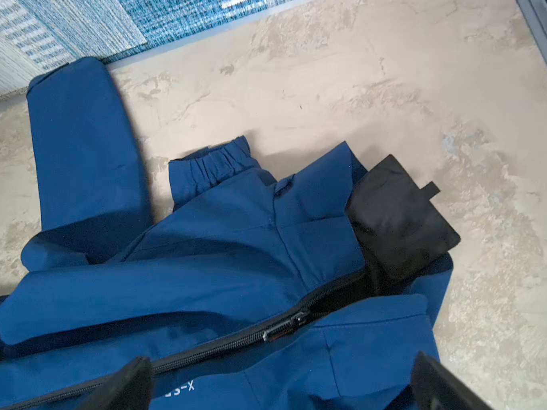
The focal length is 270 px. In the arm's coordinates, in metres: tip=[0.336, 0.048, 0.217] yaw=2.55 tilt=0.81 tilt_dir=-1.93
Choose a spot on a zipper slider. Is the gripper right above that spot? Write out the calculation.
Zipper slider: pixel (283, 330)
Where the gripper would land: (315, 345)
Error right in the picture ≈ -0.026 m
Error up in the picture ≈ 0.009 m
Picture right, in the arm's axes = (cos(yaw), sin(yaw)) = (cos(2.55), sin(2.55)) = (-0.830, 0.558)
Picture up, in the arm's axes = (-sin(yaw), cos(yaw)) = (-0.558, -0.830)
Move = error right * picture right + error up * picture up = -0.026 * (-0.830, 0.558) + 0.009 * (-0.558, -0.830) = (0.017, -0.022) m
Target = tip + move = (0.336, 0.048) + (0.017, -0.022) = (0.353, 0.026) m
Length of the move = sqrt(0.017^2 + (-0.022)^2) = 0.028 m
Lined up (within 0.02 m)? 0.028 >= 0.02, so no
